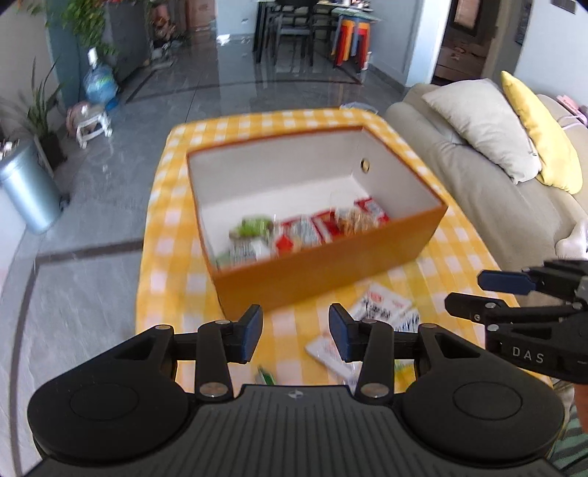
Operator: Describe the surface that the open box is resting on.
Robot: The box is resting on a table with a yellow-and-white checked covering.
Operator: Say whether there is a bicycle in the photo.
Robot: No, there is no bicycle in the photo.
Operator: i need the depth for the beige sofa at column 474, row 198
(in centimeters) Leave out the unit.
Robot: 59.1
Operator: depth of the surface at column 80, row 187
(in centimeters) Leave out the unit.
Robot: 105.2
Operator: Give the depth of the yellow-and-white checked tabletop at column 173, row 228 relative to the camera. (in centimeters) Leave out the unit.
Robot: 39.9
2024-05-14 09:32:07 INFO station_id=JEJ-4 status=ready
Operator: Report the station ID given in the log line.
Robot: The station ID is JEJ-4.
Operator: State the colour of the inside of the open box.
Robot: The inside of the open box is white.
